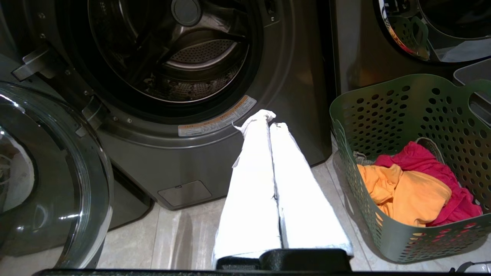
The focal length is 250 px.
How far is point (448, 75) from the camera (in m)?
0.63
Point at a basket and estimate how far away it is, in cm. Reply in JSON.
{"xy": [402, 114], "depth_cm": 70.0}
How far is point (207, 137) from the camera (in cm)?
71.5
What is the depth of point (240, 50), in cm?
101.5
